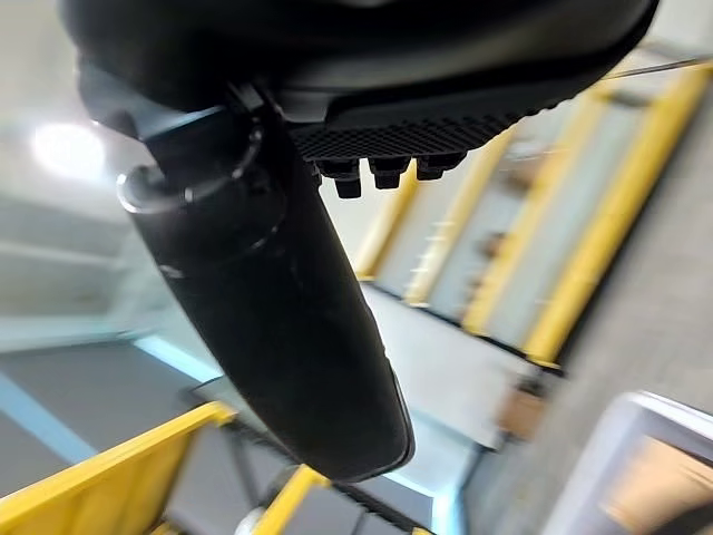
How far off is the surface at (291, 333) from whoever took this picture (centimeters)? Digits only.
7.4
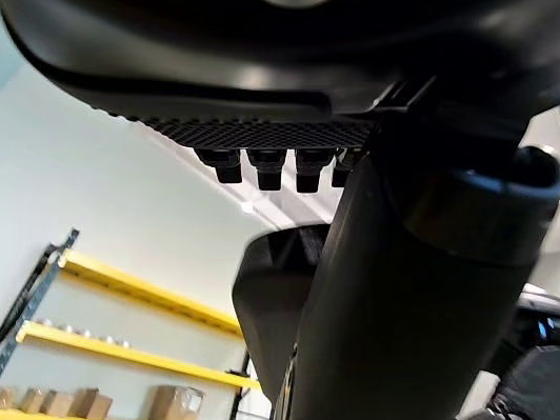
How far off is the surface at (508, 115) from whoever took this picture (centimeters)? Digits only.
6.1
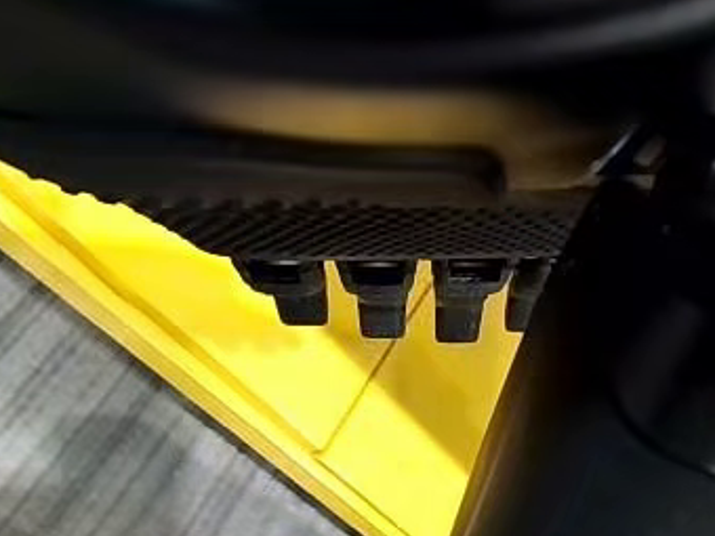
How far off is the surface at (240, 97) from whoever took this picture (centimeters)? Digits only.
6.3
